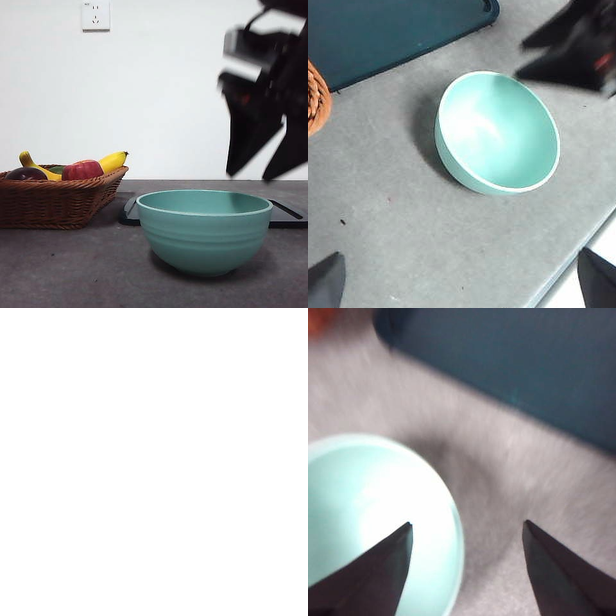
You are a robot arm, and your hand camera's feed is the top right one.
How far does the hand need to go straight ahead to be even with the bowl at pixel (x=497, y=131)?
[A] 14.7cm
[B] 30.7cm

B

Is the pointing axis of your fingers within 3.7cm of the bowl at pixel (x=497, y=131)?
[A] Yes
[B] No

B

